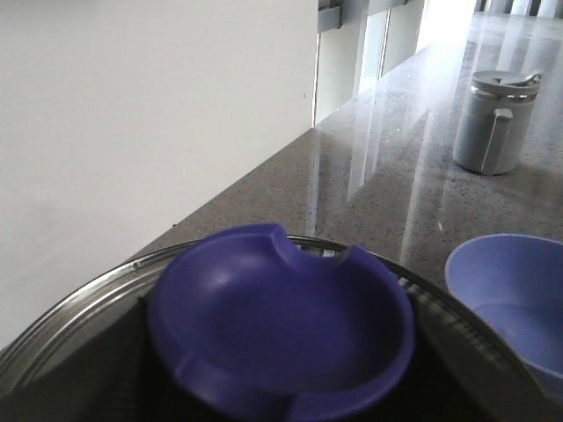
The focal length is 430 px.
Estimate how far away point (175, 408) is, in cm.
8.8
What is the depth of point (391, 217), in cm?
50.4
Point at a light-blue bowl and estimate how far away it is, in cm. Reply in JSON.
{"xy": [507, 276], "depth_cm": 37.5}
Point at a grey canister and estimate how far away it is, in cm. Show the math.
Pixel: (499, 103)
Opposite edges: (480, 173), (508, 72)
Size in the image = √((508 - 480)² + (173 - 72)²) = 105 px
Real size ≈ 14.0 cm
Depth = focal length × real size / size in the image = 430 × 14.0 / 105 = 57.3 cm
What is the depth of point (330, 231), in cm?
47.7
